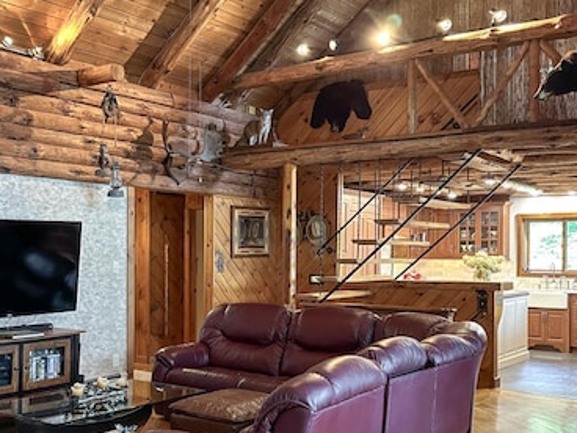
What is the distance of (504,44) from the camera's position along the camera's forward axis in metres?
7.33

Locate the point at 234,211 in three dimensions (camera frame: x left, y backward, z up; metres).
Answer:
(0.68, -9.21, 0.07)

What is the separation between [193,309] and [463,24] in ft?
15.3

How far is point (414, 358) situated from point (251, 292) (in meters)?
5.98

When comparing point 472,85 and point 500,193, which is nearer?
point 472,85

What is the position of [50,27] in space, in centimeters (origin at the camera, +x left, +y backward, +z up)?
(220, -676, 174)

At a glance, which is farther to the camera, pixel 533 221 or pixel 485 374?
pixel 533 221

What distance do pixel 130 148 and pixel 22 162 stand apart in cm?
139

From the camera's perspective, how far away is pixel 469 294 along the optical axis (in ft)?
26.4

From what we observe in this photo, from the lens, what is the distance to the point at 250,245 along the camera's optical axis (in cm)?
947

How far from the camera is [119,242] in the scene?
7485 mm

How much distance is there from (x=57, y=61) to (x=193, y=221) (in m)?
3.14

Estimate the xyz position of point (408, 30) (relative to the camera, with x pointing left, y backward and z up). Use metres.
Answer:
(-1.42, -9.25, 2.22)

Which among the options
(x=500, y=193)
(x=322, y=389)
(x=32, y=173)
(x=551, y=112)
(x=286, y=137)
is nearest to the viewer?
(x=322, y=389)

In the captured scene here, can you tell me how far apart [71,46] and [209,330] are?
286 cm

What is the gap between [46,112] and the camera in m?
6.66

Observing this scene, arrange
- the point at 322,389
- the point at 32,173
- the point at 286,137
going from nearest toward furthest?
the point at 322,389 → the point at 32,173 → the point at 286,137

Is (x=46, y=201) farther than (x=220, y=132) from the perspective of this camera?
No

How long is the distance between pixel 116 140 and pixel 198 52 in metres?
1.60

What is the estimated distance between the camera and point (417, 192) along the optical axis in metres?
9.49

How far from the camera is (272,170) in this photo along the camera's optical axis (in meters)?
9.92

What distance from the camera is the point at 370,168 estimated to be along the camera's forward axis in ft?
30.8

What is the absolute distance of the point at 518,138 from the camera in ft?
23.0
